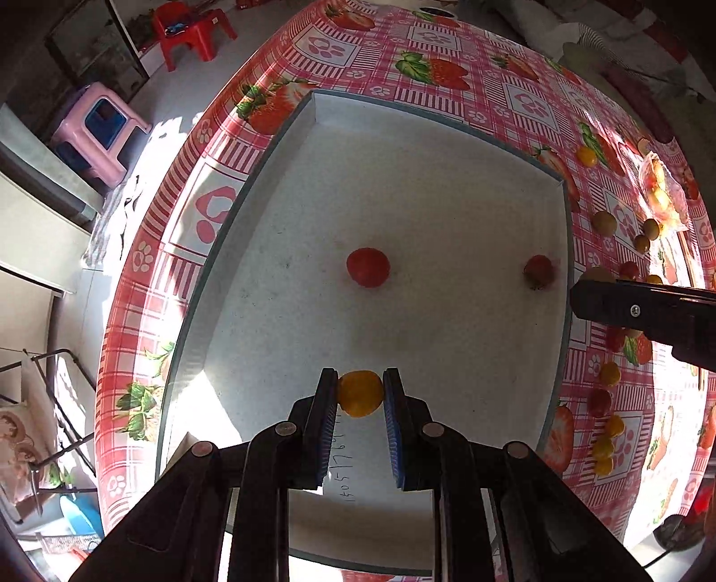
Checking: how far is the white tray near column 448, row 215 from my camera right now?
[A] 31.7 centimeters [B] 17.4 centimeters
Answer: B
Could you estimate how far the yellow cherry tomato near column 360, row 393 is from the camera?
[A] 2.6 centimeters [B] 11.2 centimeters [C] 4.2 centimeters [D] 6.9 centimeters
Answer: B
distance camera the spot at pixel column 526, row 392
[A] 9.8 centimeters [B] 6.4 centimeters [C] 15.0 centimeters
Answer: C
